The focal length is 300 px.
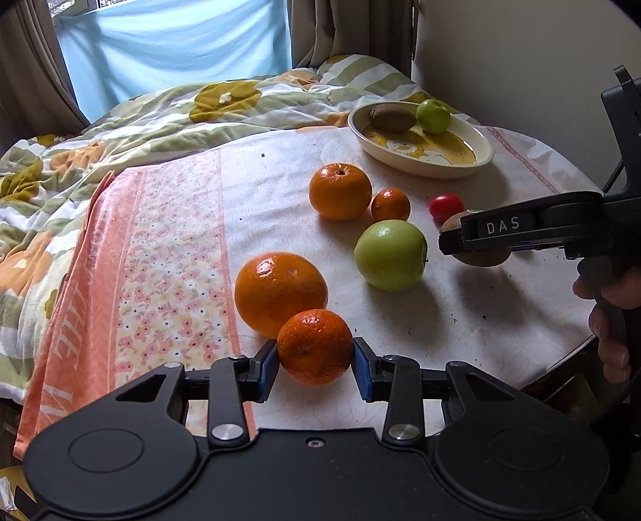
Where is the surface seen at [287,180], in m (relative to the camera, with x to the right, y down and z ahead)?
(-0.032, -0.110, 0.323)

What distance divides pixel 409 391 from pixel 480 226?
106 mm

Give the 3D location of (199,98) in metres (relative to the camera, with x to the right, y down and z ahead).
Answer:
(-0.419, -0.648, 0.875)

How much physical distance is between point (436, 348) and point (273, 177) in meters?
0.251

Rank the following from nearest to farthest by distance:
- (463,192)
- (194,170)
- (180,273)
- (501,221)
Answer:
(501,221)
(180,273)
(463,192)
(194,170)

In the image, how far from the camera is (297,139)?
0.384m

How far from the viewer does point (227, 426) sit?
0.064 m

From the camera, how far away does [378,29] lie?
1046 millimetres

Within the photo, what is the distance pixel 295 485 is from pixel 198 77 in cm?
165.6

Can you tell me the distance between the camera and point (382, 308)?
0.734 feet

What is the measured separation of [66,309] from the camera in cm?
18.1

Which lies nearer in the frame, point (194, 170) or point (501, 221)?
point (501, 221)

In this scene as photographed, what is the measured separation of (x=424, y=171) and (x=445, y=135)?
0.151m

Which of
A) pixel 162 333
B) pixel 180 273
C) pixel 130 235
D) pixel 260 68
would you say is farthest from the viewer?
pixel 260 68

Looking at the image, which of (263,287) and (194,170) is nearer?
(263,287)

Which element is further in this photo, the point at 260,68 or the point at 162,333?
the point at 260,68

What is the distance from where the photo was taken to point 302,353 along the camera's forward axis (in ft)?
0.420

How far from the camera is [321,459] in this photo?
54 millimetres

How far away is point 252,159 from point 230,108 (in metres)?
0.643

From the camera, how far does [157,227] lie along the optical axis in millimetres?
286

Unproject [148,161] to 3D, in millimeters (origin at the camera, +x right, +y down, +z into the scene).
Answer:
(-479, -335, 710)

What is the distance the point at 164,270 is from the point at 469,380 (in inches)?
9.99

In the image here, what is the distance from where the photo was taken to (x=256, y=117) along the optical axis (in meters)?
0.795
